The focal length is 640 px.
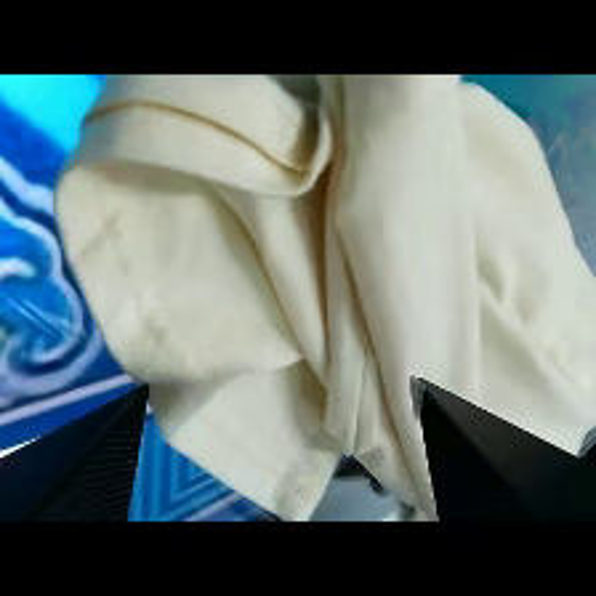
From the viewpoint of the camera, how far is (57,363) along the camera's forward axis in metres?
0.197

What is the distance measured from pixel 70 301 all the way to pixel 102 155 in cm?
4.6

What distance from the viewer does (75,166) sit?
0.172 m

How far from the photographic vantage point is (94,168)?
177mm

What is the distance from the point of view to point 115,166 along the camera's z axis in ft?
0.588

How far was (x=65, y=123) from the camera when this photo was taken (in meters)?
0.165

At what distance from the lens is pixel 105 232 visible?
189mm

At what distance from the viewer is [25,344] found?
0.186 m

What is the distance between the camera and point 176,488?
259mm

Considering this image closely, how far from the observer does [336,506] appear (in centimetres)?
35.9

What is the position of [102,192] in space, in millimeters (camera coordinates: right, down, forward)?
(-50, -33, 182)

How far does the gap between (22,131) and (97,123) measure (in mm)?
20

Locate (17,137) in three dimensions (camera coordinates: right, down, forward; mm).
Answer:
(-65, -43, 159)

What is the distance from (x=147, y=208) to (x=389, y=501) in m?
0.277

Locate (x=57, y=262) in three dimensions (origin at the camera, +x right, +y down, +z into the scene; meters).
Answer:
(-0.063, -0.013, 0.182)
